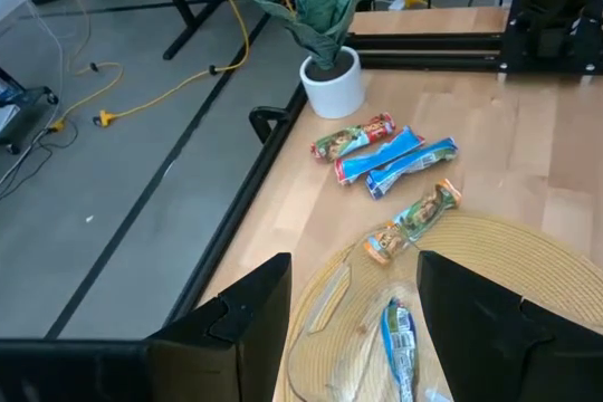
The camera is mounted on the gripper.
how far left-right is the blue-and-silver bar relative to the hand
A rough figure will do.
80mm to the right
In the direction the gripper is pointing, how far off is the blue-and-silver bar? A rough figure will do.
~204mm
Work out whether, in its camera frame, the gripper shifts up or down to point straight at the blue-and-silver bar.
down
